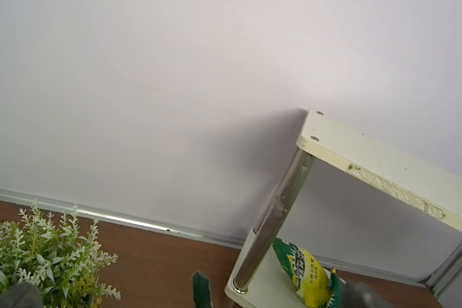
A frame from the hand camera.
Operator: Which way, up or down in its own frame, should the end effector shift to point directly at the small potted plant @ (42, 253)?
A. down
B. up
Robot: A
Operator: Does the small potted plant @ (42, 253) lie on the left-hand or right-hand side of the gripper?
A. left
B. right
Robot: A
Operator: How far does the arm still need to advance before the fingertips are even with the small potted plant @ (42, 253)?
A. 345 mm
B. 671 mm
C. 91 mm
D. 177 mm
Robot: D
